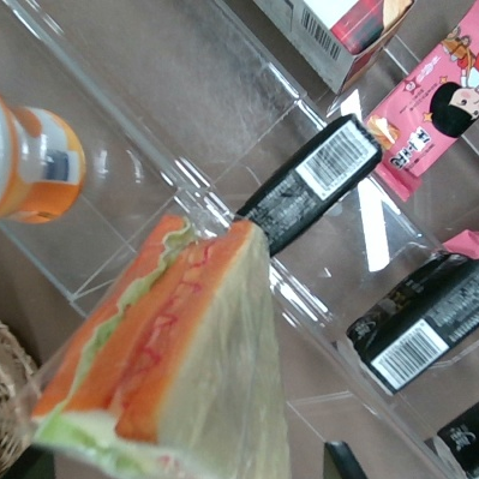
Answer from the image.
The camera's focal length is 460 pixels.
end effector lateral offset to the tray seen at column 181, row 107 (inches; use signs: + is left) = 0.9
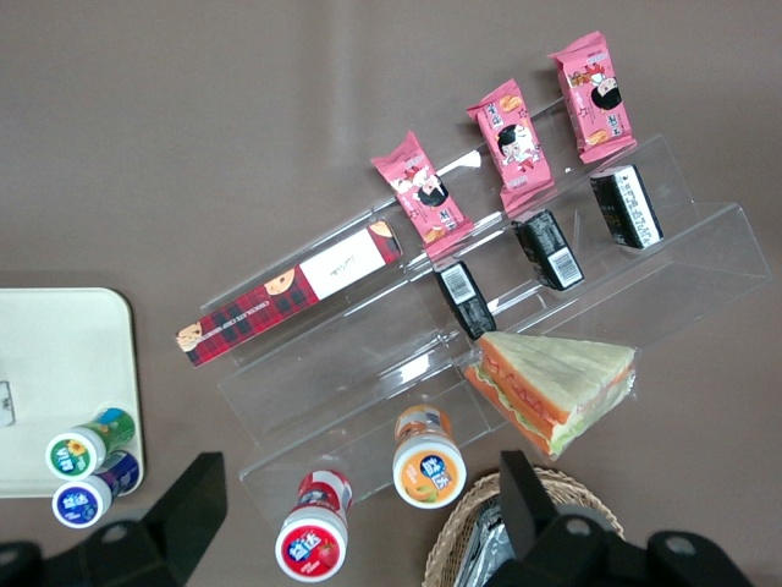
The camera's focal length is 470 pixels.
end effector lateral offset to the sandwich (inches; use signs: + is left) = -4.8
